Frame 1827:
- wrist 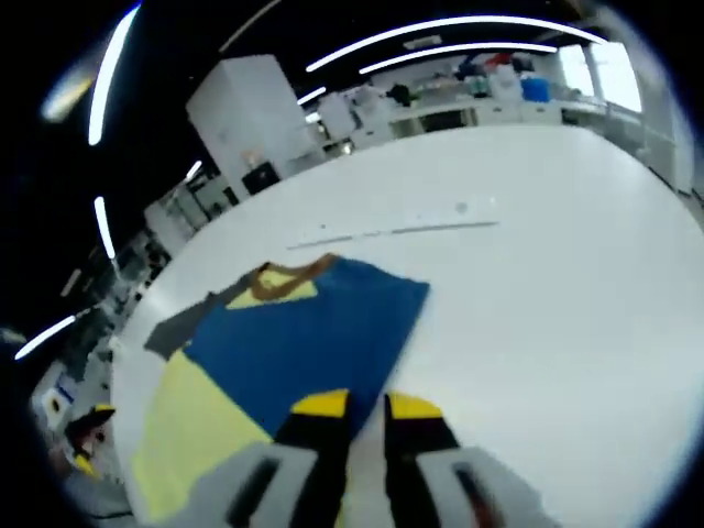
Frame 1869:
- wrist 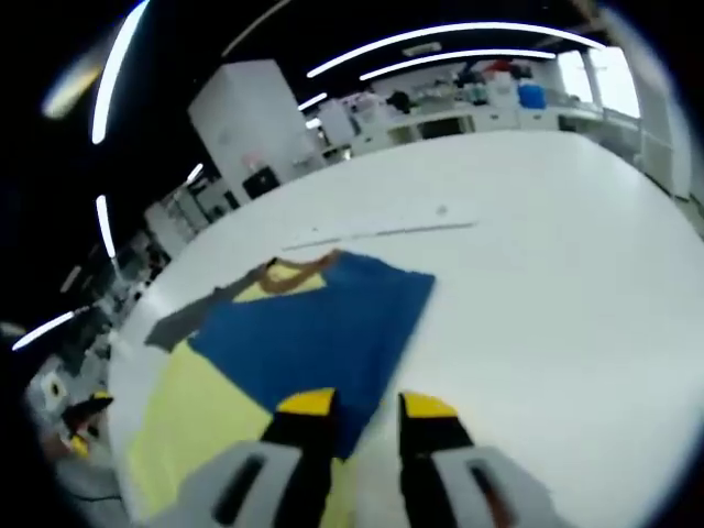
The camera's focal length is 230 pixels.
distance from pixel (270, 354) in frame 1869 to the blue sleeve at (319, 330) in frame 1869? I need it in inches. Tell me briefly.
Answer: Around 2.1 inches.
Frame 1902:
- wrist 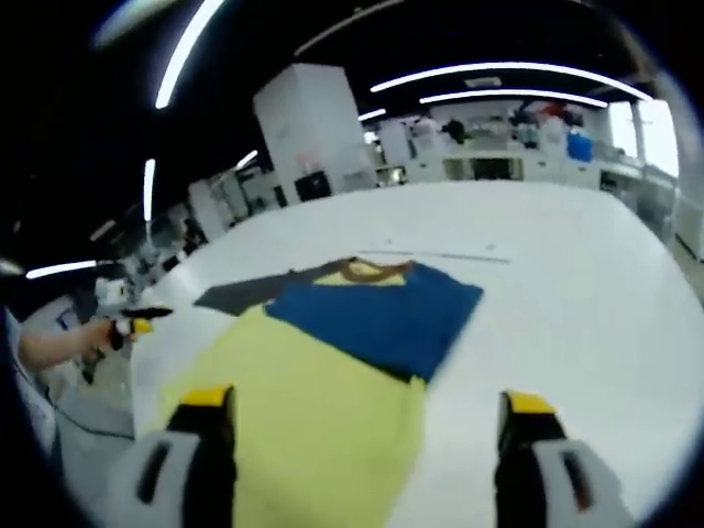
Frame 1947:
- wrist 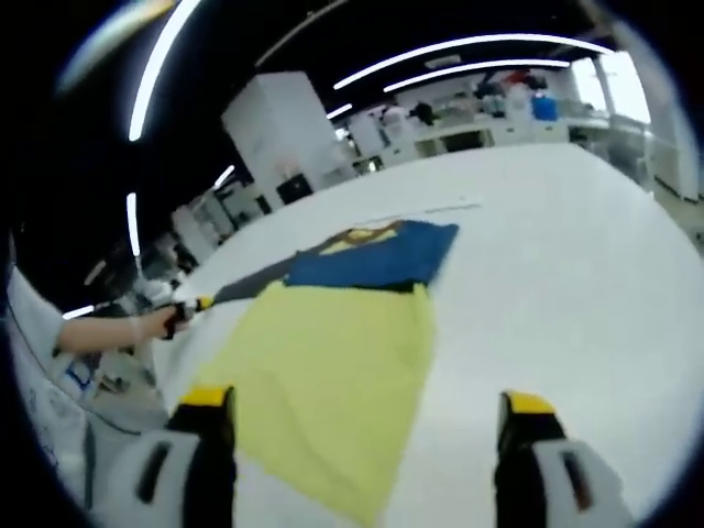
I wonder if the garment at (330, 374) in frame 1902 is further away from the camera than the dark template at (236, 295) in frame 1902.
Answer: no
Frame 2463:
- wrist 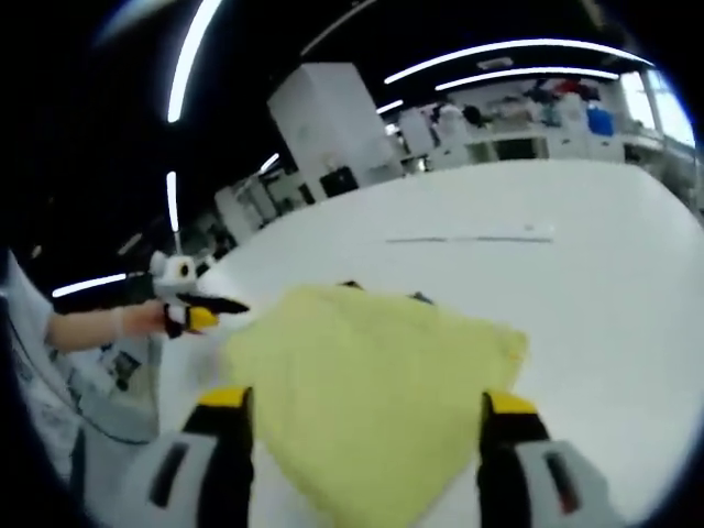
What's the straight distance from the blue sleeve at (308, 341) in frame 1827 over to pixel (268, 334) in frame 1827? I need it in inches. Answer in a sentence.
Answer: The distance is about 2.2 inches.
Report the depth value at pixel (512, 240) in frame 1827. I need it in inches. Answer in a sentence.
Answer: Its depth is about 7.3 inches.
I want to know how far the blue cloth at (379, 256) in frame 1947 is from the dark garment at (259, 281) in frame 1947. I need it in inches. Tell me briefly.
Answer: Looks like 12.9 inches.
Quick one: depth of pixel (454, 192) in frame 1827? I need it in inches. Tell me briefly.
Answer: Estimated at 11.4 inches.
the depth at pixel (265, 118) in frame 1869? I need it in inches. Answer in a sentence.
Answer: It's roughly 81.8 inches from the lens.
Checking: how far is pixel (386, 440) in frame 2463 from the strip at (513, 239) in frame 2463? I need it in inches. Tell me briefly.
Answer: About 11.8 inches apart.
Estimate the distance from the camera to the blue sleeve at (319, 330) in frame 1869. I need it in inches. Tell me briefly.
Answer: Depth: 7.8 inches.
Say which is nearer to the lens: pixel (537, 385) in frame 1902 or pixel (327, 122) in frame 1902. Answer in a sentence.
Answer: Pixel (537, 385) in frame 1902 is closer to the camera.
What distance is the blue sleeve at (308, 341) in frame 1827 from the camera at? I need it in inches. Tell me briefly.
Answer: Somewhere near 7.5 inches.
